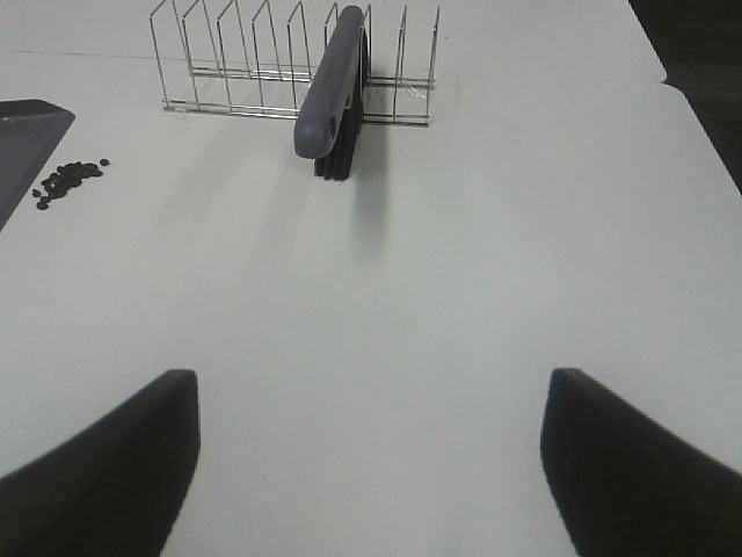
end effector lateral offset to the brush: left by 2.5 cm
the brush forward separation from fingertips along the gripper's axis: 36.5 cm
